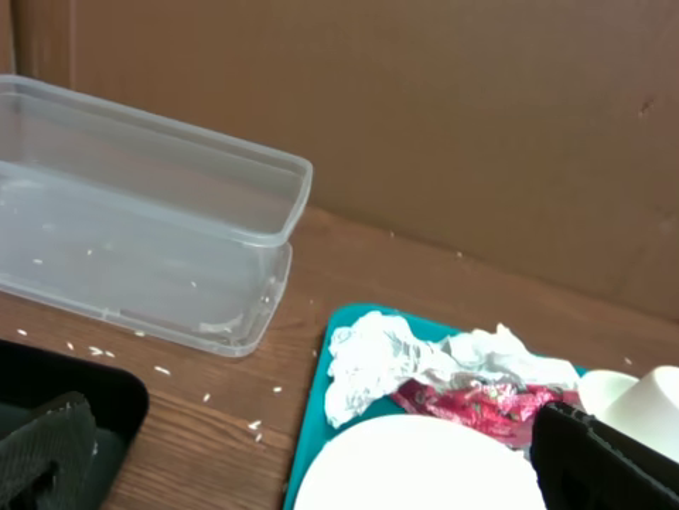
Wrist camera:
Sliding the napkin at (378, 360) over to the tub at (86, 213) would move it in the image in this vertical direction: up.
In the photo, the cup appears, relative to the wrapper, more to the right.
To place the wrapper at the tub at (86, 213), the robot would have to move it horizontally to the left in the image.
